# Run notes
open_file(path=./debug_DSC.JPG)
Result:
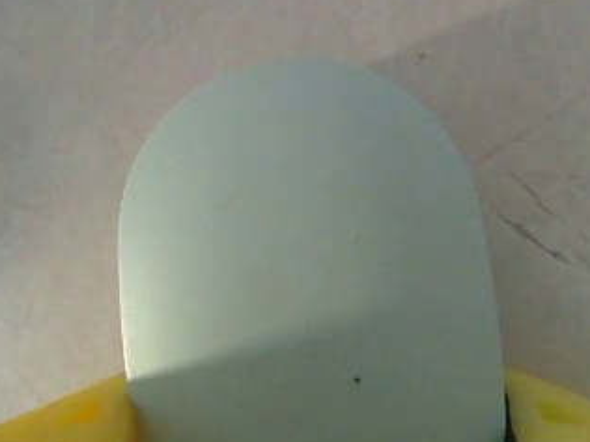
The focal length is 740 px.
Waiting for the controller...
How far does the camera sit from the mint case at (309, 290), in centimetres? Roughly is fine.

8 centimetres

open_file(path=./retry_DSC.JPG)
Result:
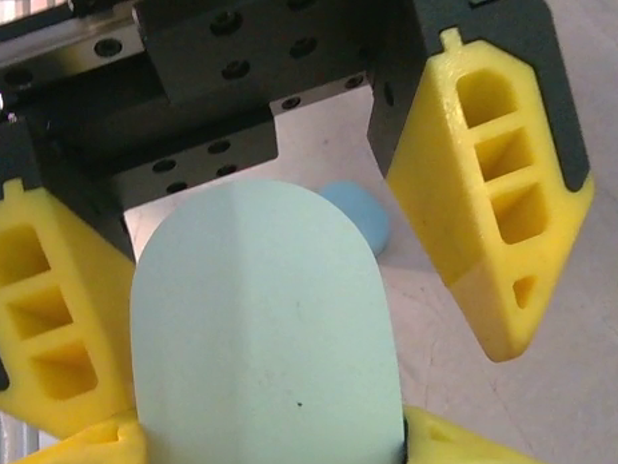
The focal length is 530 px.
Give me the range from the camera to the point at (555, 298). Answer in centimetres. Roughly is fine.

35 centimetres

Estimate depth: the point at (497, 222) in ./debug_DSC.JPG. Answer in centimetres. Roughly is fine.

10 centimetres

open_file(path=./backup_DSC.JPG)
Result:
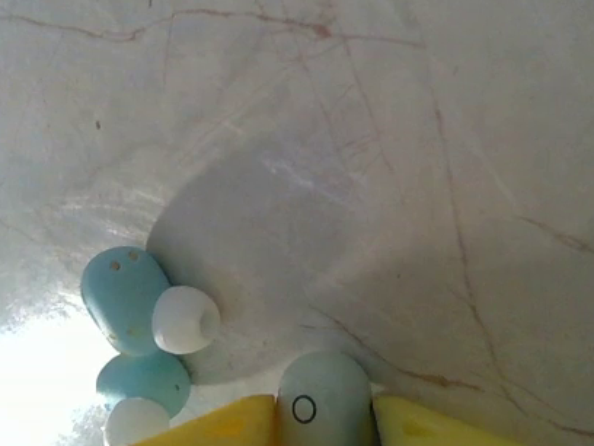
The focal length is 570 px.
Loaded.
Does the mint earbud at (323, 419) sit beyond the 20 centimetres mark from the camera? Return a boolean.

false

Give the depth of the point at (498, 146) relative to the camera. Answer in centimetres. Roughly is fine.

7 centimetres

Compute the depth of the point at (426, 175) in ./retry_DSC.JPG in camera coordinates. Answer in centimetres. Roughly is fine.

12 centimetres

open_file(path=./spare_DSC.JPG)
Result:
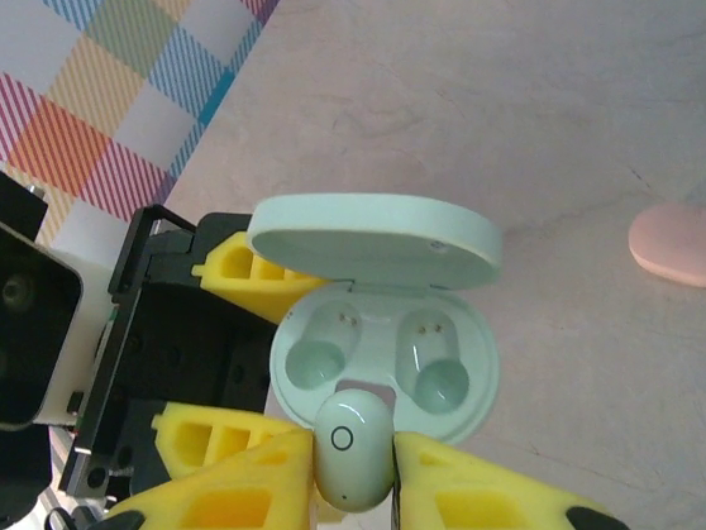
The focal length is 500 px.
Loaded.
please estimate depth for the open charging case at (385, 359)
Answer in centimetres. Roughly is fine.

12 centimetres

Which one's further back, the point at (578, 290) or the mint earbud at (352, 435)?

the point at (578, 290)

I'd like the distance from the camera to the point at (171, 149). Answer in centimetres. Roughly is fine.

69 centimetres

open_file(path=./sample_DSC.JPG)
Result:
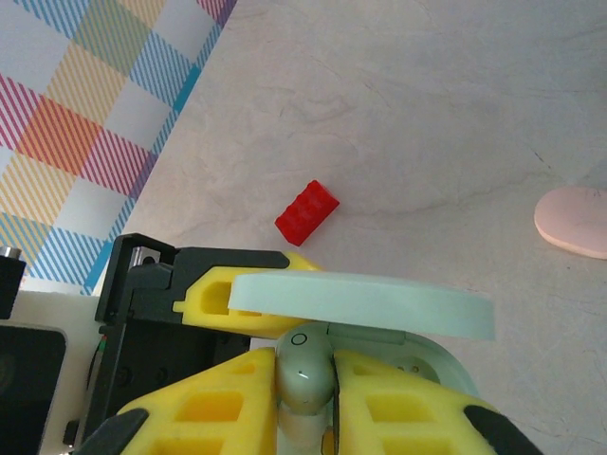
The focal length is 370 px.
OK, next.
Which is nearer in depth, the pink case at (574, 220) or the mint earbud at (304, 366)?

the mint earbud

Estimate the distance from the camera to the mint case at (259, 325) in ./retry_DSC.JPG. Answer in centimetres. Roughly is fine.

8 centimetres

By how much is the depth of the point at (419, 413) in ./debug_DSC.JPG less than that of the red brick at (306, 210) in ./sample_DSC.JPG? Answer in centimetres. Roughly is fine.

30 centimetres

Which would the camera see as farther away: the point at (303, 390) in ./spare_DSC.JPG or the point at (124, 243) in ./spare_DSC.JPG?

the point at (124, 243) in ./spare_DSC.JPG

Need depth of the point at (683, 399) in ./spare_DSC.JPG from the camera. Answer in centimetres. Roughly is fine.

27 centimetres

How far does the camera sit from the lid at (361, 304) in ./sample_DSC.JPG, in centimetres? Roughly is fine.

7 centimetres

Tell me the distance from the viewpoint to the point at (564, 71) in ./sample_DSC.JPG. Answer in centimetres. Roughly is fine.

30 centimetres

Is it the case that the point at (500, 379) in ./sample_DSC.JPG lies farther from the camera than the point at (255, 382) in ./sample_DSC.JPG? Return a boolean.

true

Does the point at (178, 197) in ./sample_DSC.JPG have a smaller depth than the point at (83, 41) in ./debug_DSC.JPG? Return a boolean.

false

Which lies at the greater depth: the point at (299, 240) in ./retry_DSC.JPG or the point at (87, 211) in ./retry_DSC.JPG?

the point at (87, 211) in ./retry_DSC.JPG

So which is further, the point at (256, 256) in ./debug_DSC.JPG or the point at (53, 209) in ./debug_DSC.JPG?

the point at (53, 209) in ./debug_DSC.JPG

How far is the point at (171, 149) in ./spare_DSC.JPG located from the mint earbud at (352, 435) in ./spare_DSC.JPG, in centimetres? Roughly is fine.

68 centimetres

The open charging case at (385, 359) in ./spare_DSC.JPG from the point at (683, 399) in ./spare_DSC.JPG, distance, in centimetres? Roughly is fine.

24 centimetres

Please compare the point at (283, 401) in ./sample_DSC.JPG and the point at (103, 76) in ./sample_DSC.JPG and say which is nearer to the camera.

the point at (283, 401) in ./sample_DSC.JPG

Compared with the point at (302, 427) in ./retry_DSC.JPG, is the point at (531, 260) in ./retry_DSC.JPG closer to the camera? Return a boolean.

false

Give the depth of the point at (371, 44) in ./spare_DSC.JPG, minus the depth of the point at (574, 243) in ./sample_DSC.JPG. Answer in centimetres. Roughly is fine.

29 centimetres

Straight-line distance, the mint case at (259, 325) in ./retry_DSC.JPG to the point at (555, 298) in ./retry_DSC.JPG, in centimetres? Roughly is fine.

32 centimetres

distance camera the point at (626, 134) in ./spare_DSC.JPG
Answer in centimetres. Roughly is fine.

35 centimetres

